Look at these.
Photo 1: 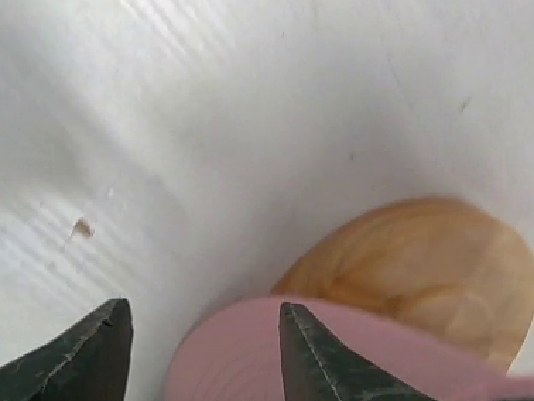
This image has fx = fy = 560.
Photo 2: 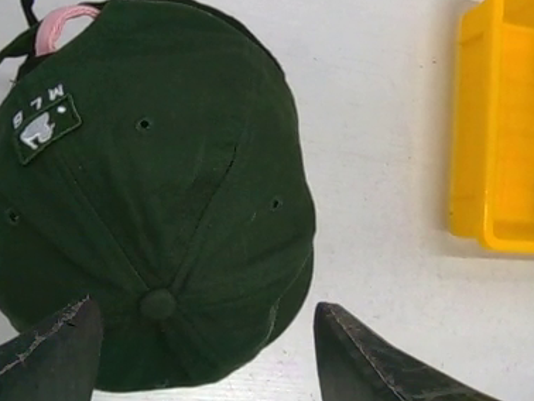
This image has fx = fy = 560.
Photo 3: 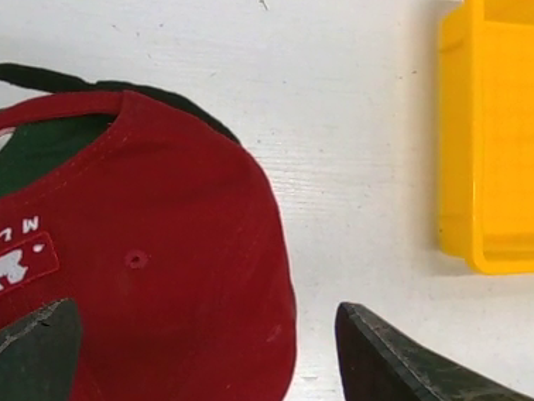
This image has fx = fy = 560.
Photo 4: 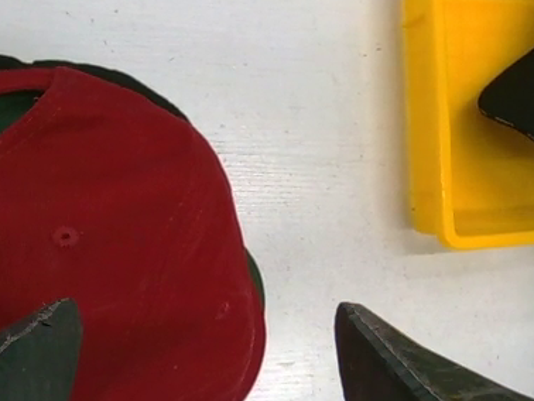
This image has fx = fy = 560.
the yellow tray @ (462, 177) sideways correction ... Right 22.7 cm
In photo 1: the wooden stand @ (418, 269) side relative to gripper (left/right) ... Right
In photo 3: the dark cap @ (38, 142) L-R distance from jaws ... Left 7.2 cm
